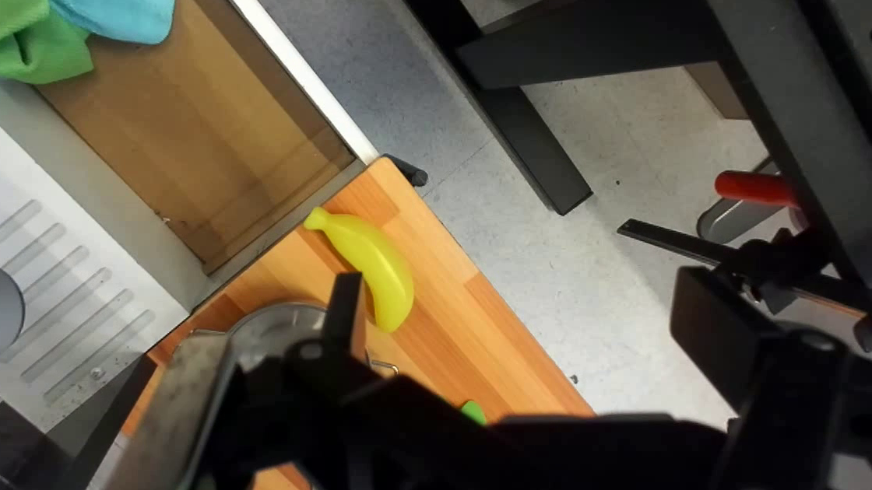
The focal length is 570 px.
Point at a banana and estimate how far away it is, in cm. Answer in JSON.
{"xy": [385, 270], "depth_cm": 35.0}
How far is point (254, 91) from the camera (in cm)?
42.5
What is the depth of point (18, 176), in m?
0.317
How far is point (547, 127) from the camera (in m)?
0.977
